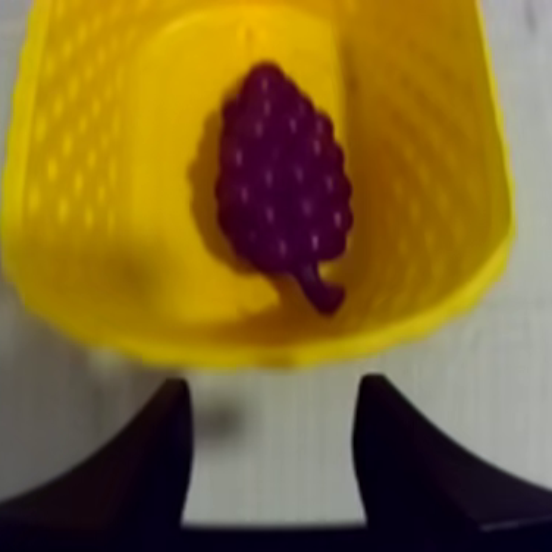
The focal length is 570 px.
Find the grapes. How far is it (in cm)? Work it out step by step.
Pixel: (282, 184)
Edge pixels: (215, 188), (351, 188)
Size in pixels = 351 − 215 = 136 px
Real size ≈ 6.9 cm
Distance = focal length × real size ÷ size in pixels = 570 × 6.9 ÷ 136 = 28.9 cm
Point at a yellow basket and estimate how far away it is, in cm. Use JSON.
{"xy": [411, 146], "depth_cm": 27.5}
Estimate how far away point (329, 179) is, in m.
0.28
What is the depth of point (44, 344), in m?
0.30
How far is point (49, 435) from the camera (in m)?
0.29
